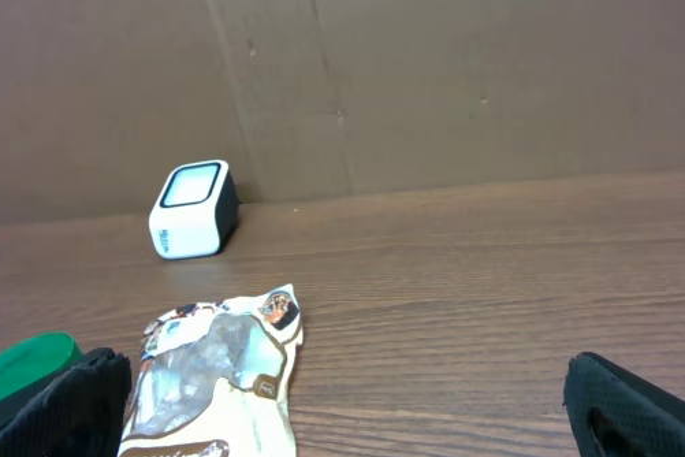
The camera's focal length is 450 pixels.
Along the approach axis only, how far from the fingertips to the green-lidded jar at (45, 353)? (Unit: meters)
0.154
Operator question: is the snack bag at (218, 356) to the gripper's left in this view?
yes
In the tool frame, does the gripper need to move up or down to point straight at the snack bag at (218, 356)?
down
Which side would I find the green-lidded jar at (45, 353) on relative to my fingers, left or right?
left
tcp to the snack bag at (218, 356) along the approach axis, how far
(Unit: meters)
0.194
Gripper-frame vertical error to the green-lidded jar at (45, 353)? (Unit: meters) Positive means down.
0.138
